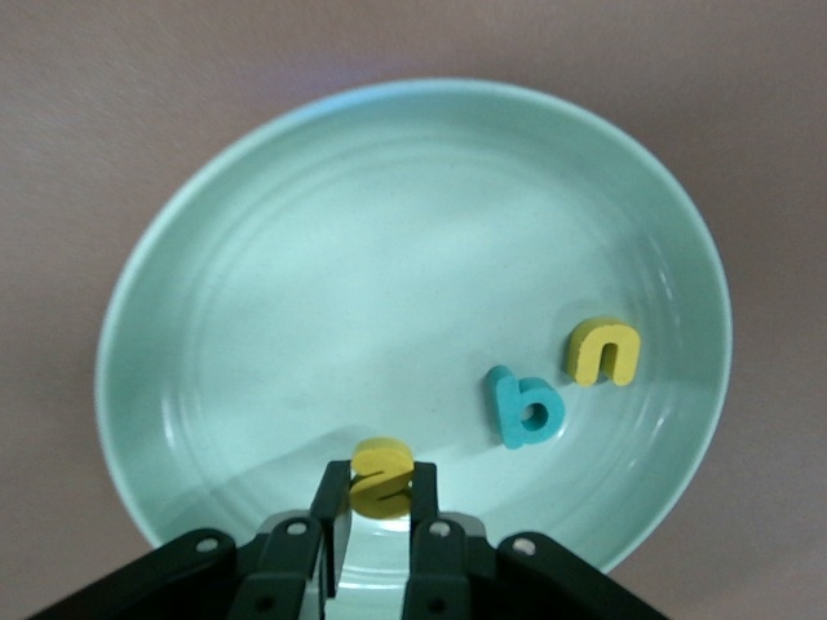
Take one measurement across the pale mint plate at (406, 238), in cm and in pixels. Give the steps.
True span ≈ 18.6 cm
Edge pixels: (111, 301), (730, 335)
Span in pixels = √((730 - 111)² + (335 - 301)²) = 620 px
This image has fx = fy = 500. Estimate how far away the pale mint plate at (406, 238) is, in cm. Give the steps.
Depth = focal length × true span / span in pixels = 500 × 18.6 / 620 = 15.0 cm
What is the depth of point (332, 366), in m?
0.170
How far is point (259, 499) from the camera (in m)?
0.180
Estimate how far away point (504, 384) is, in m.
0.175
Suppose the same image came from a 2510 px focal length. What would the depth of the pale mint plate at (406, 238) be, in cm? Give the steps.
Depth = focal length × true span / span in pixels = 2510 × 18.6 / 620 = 75.3 cm
